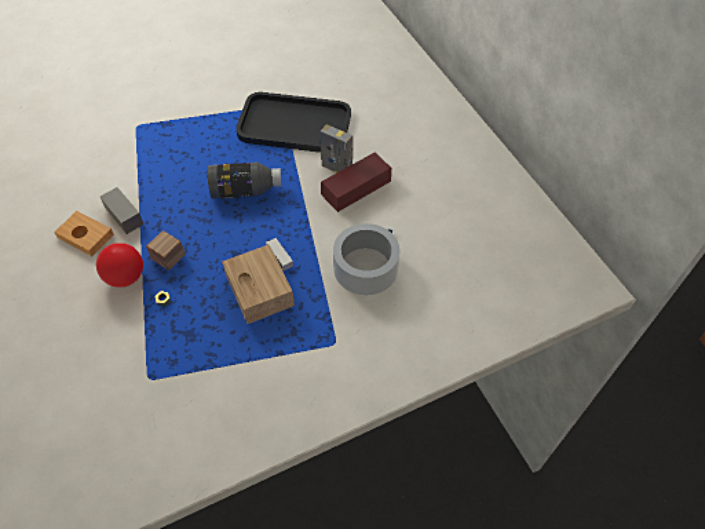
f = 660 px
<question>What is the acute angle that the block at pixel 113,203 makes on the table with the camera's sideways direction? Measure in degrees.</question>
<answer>approximately 50°</answer>
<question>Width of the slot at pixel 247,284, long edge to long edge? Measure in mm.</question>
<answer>approximately 18 millimeters</answer>
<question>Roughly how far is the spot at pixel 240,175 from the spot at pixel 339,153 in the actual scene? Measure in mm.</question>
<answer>approximately 167 millimeters</answer>
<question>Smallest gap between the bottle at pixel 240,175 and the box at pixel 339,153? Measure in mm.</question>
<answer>approximately 76 millimeters</answer>
